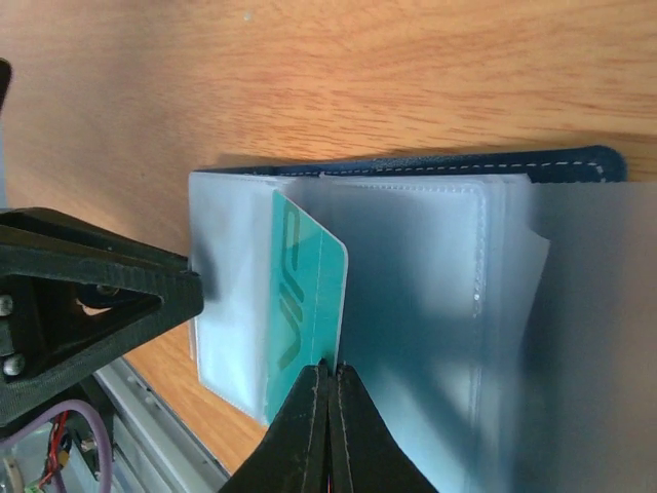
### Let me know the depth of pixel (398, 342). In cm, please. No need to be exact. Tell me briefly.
The distance from the camera to pixel (398, 342) is 11 centimeters.

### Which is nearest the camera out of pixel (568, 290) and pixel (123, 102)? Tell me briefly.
In the depth comparison of pixel (568, 290) and pixel (123, 102), the closer one is pixel (568, 290).

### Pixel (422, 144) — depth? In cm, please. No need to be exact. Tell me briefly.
The camera is separated from pixel (422, 144) by 11 centimeters.

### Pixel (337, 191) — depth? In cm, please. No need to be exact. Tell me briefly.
Pixel (337, 191) is at a depth of 12 centimeters.

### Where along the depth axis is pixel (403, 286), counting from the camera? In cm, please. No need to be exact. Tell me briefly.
Pixel (403, 286) lies at roughly 11 centimeters from the camera.

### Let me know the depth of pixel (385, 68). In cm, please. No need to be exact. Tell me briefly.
The z-distance from the camera to pixel (385, 68) is 11 centimeters.

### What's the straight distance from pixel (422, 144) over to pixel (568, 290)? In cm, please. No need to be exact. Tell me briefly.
The Euclidean distance from pixel (422, 144) to pixel (568, 290) measures 5 centimeters.

